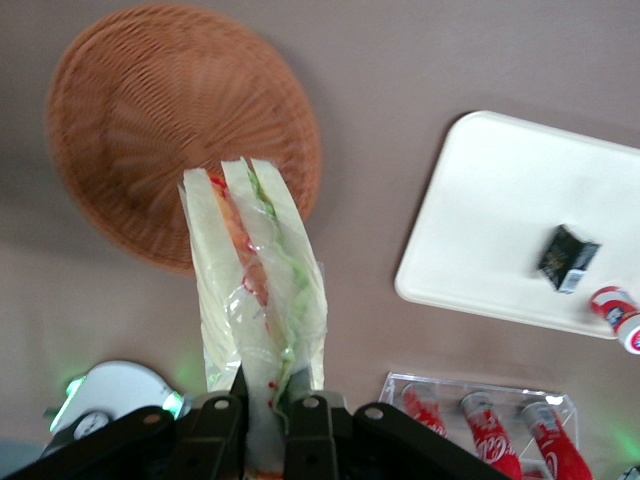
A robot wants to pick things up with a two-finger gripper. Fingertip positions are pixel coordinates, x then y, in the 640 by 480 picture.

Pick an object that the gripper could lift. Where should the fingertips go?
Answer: [[545, 284], [593, 232]]

